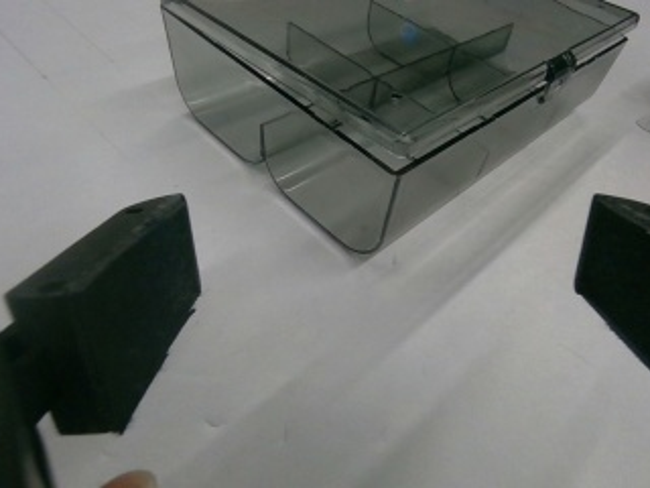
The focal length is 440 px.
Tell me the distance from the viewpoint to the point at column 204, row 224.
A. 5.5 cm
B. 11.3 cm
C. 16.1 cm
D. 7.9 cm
C.

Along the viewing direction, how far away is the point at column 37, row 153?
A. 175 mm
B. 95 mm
A.

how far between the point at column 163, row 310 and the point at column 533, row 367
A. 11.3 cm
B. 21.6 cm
A.

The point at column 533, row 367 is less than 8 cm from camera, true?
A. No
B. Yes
A.

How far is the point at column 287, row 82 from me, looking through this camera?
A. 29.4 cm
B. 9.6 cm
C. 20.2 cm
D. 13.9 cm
D.

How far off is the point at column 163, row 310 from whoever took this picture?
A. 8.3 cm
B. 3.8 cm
A.

